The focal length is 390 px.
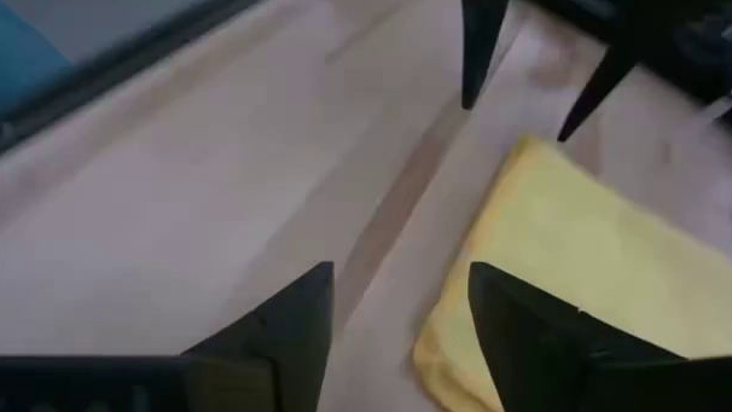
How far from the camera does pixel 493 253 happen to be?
0.595 feet

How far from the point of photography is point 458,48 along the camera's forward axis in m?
0.27

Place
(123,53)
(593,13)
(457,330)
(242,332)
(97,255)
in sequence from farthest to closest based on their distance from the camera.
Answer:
(593,13) → (123,53) → (457,330) → (97,255) → (242,332)

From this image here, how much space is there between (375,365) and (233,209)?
0.08m

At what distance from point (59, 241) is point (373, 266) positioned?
0.382 ft

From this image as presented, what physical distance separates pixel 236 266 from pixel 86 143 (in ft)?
0.27

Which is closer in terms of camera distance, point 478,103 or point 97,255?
point 97,255

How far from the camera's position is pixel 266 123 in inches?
7.51

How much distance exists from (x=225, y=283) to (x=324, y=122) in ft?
0.32

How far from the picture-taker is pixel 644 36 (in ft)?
0.51

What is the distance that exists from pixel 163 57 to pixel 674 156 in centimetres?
33.3

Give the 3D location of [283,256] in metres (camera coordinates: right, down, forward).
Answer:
(-0.033, 0.020, 0.157)

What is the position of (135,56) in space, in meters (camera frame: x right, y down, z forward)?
(-0.113, -0.074, 0.190)

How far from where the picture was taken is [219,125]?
182 mm

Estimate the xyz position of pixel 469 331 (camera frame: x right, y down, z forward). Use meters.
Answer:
(0.042, 0.052, 0.160)

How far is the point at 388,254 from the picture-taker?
171 mm

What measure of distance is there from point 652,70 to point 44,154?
0.43m

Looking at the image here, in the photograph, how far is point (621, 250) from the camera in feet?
0.68

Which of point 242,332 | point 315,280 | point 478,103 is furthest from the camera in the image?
point 478,103

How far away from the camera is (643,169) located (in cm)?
25.5

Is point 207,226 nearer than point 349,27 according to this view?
Yes

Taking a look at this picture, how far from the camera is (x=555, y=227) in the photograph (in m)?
0.20

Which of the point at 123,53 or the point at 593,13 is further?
the point at 593,13
